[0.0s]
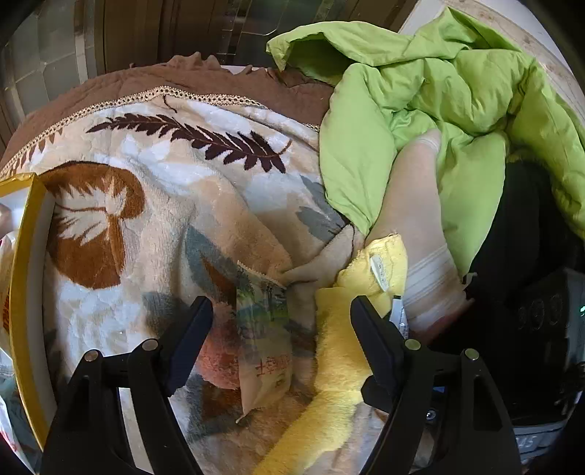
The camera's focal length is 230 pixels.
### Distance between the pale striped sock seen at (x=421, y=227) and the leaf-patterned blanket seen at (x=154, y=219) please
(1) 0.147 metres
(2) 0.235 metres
2

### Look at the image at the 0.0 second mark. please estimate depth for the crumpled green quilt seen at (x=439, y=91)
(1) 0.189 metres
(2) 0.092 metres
1

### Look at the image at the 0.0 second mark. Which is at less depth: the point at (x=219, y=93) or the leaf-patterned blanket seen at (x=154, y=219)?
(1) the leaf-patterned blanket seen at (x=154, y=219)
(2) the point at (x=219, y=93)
1

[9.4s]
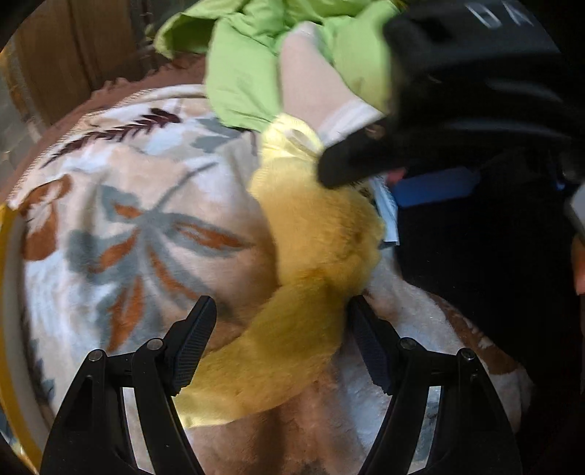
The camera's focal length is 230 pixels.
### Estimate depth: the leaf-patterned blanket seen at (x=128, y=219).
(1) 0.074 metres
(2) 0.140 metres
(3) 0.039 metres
2

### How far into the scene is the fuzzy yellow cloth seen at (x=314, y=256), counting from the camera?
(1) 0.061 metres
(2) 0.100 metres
2

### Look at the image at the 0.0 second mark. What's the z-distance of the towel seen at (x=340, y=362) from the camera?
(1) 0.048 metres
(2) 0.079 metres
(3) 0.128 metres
3

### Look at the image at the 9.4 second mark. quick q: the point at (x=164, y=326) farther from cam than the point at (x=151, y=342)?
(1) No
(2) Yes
2

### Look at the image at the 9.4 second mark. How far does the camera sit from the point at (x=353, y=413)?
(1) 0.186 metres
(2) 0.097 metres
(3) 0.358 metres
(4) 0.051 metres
2

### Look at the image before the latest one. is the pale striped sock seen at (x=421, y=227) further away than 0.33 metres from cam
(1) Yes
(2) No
2

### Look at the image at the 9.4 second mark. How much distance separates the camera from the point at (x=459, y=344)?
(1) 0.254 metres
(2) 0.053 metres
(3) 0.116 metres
3

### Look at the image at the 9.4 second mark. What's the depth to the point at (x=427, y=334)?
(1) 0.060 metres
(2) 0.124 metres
2

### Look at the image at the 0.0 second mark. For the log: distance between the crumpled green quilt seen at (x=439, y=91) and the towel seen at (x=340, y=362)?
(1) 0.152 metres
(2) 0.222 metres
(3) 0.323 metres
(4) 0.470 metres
3

